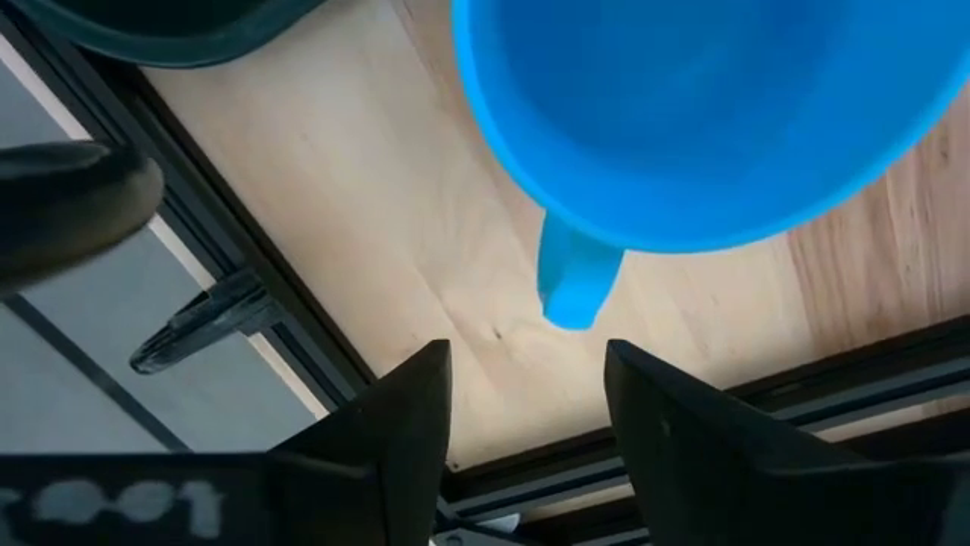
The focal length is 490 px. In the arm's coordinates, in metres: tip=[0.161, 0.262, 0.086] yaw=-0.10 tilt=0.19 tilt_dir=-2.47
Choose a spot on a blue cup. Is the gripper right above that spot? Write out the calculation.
Blue cup: pixel (773, 128)
Going straight down, the gripper lands at: (537, 325)
Error right in the image ≈ 0.053 m
Error up in the image ≈ 0.045 m
Image right, in the arm's axes = (cos(yaw), sin(yaw)) = (cos(-0.10), sin(-0.10)) = (0.995, -0.100)
Image up, in the arm's axes = (-sin(yaw), cos(yaw)) = (0.100, 0.995)
Move = error right × image right + error up × image up = 0.053 × (0.995, -0.100) + 0.045 × (0.100, 0.995) = (0.057, 0.039) m
New position = tip + move = (0.161, 0.262) + (0.057, 0.039) = (0.218, 0.301) m
Length of the move = √(0.057² + 0.039²) = 0.069 m
Lined up (within 0.02 m)? 0.069 ≥ 0.02, so no
